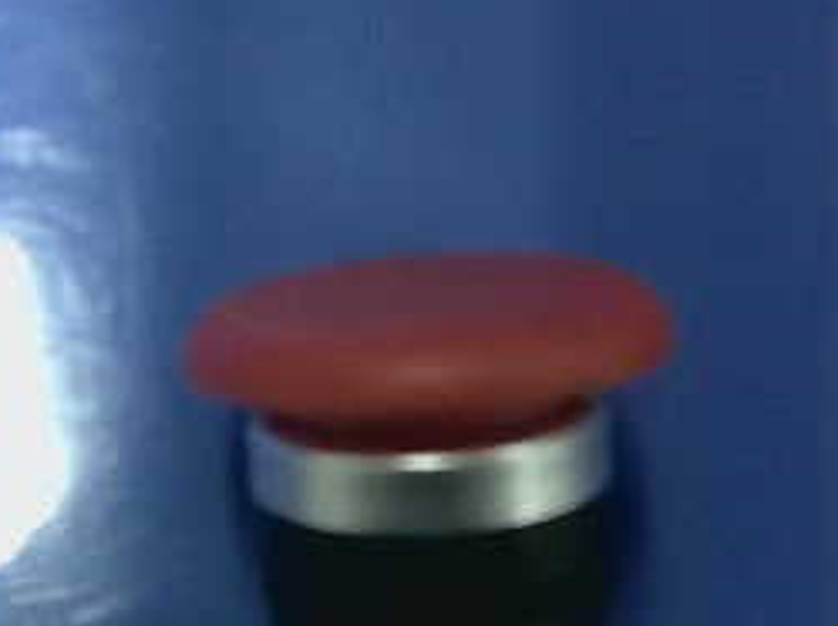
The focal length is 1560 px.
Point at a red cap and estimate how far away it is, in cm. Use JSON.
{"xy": [432, 351], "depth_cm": 11.6}
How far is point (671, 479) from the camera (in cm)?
14.7
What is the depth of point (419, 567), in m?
0.120
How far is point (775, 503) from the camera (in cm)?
14.7
